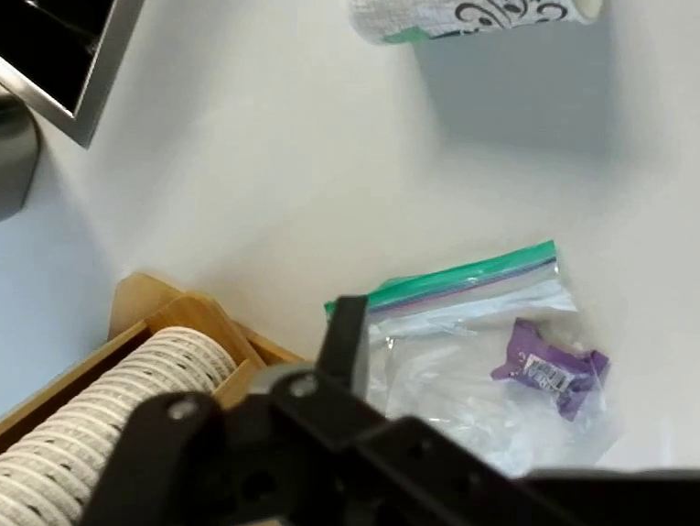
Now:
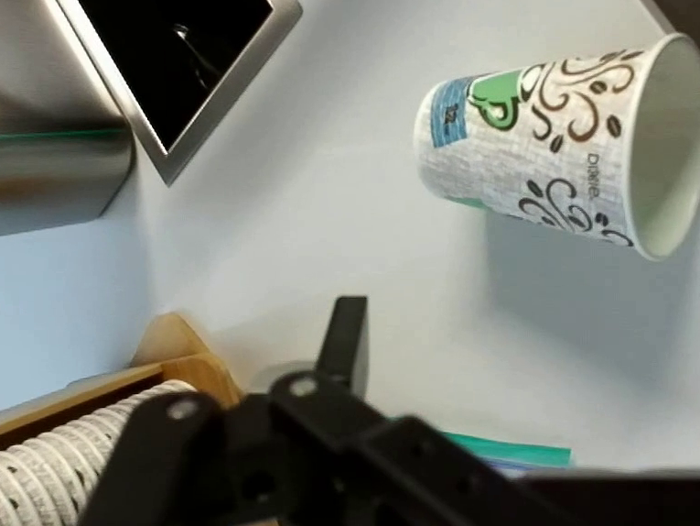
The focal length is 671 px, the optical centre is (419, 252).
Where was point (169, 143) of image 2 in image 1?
[73, 105]
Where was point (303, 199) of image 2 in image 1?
[232, 109]
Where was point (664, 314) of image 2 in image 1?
[600, 88]
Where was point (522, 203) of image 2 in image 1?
[459, 11]
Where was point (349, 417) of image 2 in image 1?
on the gripper
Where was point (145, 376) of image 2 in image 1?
[129, 338]
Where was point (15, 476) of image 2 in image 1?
[58, 445]
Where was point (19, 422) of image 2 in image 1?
[37, 403]
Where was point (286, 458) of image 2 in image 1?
on the gripper
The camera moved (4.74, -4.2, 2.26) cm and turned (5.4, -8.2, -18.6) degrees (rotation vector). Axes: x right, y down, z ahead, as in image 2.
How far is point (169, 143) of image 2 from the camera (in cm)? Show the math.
Same point in image 1: (73, 105)
Lens distortion: small
Without the rotation = (73, 105) rotated by (-5.4, 8.2, 18.6) degrees = (240, 96)
Shift in x = 240 − 169 = 71 px
Pixels from centre = 240 − 419 = -179 px
Depth = (focal length × move right − pixels from centre × move ahead) ÷ shift = (671 × 4.74 − (-179) × 2.26) ÷ 71 = (3180.54 − (-404.54)) ÷ 71 = 3585.08 ÷ 71 = 50.5 cm
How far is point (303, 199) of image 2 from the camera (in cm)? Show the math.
Same point in image 1: (232, 109)
Lens distortion: small
Without the rotation = (232, 109) rotated by (-5.4, 8.2, 18.6) degrees = (376, 141)
Shift in x = 376 − 303 = 73 px
Pixels from centre = 376 − 419 = -43 px
Depth = (focal length × move right − pixels from centre × move ahead) ÷ shift = (671 × 4.74 − (-43) × 2.26) ÷ 73 = (3180.54 − (-97.18)) ÷ 73 = 3277.72 ÷ 73 = 44.9 cm
